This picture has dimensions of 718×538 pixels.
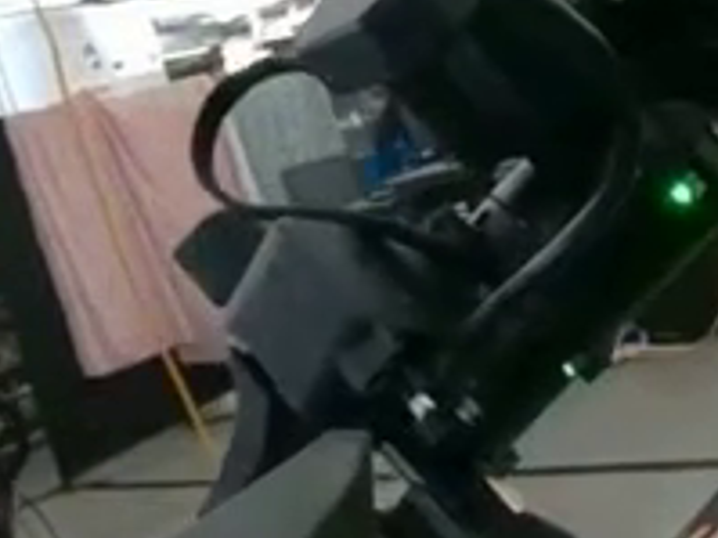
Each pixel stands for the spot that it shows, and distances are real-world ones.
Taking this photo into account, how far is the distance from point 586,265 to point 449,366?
0.181 ft

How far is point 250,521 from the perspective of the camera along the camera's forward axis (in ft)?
0.28

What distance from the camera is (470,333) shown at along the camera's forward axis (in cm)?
29.3

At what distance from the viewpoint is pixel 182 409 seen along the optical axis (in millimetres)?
5475

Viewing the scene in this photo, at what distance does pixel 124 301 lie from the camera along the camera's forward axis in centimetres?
521.1

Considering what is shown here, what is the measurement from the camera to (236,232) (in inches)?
14.73

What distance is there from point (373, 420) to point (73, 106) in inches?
199.66

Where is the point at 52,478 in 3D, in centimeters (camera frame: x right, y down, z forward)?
(-127.3, 88.4, 508.9)

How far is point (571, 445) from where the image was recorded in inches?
149.52

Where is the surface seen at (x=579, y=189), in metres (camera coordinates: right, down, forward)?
(0.062, -0.022, 0.323)

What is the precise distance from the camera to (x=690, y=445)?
11.324 ft

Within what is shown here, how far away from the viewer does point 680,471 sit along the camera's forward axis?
3.28 meters

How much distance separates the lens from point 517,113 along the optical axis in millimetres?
311

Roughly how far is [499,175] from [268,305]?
7.9 cm

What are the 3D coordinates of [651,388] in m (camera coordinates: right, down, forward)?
(1.050, 0.426, 4.090)
